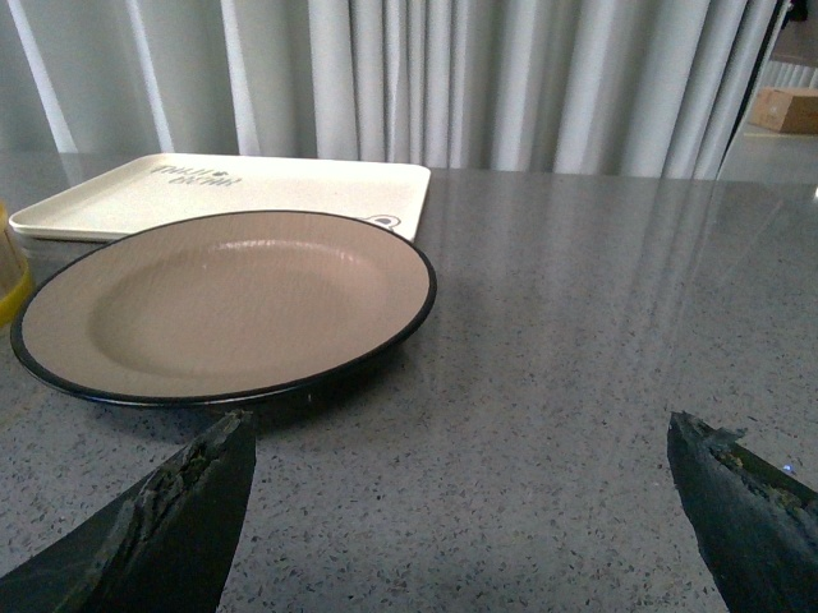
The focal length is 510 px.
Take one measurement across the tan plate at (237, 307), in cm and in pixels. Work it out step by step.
True size ~ 21.3 cm
Edge pixels: (13, 328), (435, 288)
Size in the image = sqrt((435 - 13)**2 + (328 - 288)**2) = 424 px
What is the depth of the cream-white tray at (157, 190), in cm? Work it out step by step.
True size ~ 39.9 cm
Edge pixels: (51, 197), (424, 196)
Size in the image = sqrt((424 - 51)**2 + (197 - 196)**2) = 373 px
Distance from the camera = focal length * true size / size in the image = 510 * 39.9 / 373 = 54.6 cm
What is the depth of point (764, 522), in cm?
7.6
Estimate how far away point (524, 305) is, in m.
0.37
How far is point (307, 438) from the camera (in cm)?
25.1
